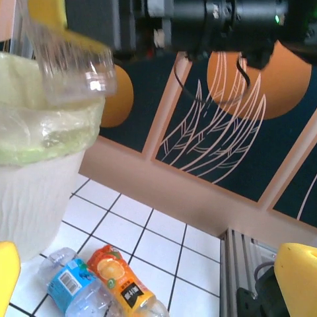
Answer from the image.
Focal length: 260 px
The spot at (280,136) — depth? 663 mm.
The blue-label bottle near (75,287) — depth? 374 mm.
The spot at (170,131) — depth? 716 mm.
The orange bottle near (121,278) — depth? 428 mm.
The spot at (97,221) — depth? 607 mm.
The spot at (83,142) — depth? 370 mm.
